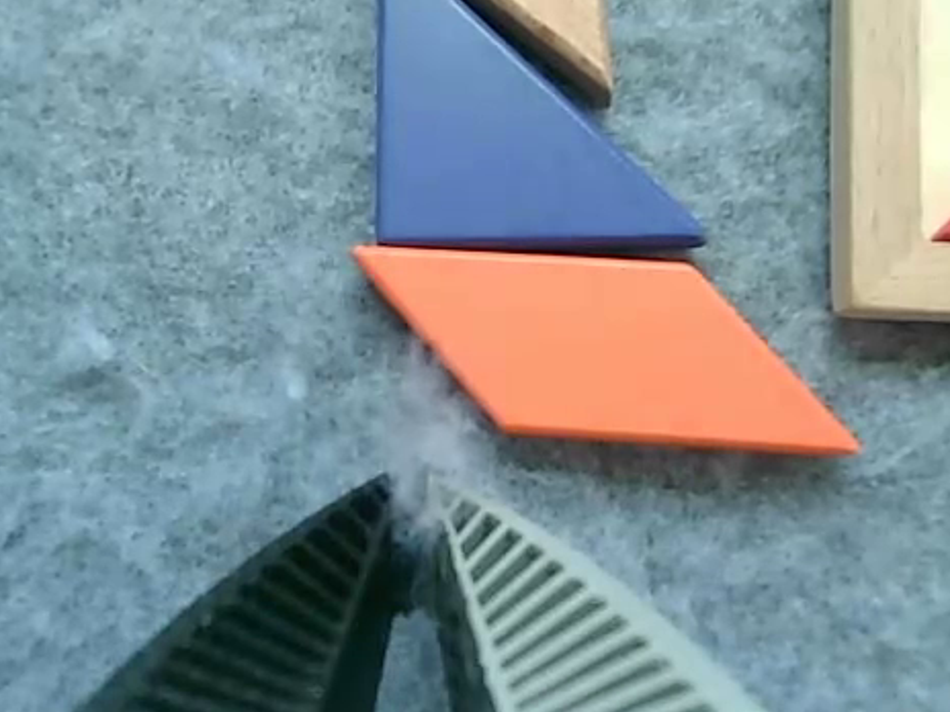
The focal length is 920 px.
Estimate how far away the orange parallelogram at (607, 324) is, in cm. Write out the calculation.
True span ≈ 2.5 cm
Opposite edges: (599, 440), (612, 259)
Span in pixels = √((612 - 599)² + (440 - 259)²) = 181 px
Distance from the camera = focal length · true span / span in pixels = 920 · 2.5 / 181 = 12.7 cm
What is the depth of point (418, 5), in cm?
13.3
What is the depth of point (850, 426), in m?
0.132
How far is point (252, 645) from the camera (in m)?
0.094
